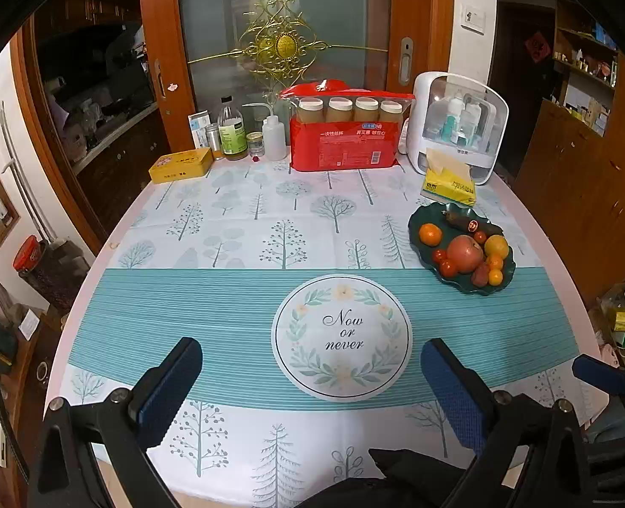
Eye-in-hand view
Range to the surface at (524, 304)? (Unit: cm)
36.8 cm.

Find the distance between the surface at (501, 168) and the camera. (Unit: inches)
81.9 in.

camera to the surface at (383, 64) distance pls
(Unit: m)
0.607 m.

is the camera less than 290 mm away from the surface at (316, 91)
No.

